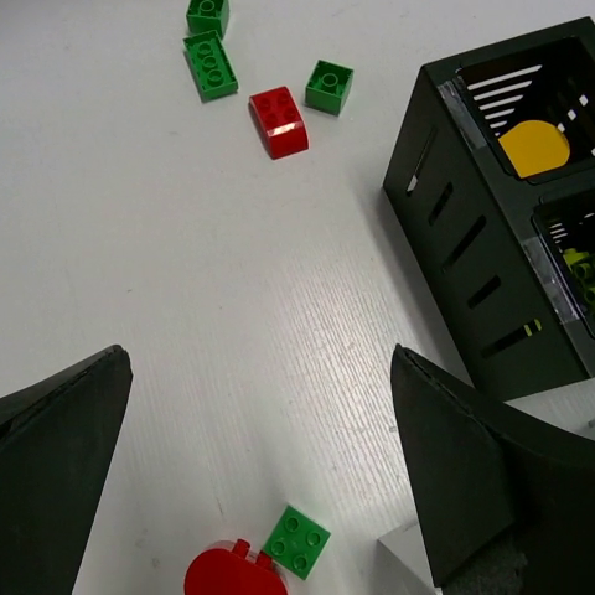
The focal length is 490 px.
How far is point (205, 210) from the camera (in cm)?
39.1
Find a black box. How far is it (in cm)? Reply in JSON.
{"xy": [491, 226], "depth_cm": 25.6}
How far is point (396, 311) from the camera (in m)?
0.362
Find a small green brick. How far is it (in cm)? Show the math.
Location: (298, 539)
Edges: (282, 564), (310, 521)
Apparent span = √((310 − 282)² + (564 − 521)²) = 51 px
True span ≈ 3.1 cm
Distance from the camera = focal length × true span ÷ apparent span = 490 × 3.1 ÷ 51 = 29.8 cm
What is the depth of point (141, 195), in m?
0.397
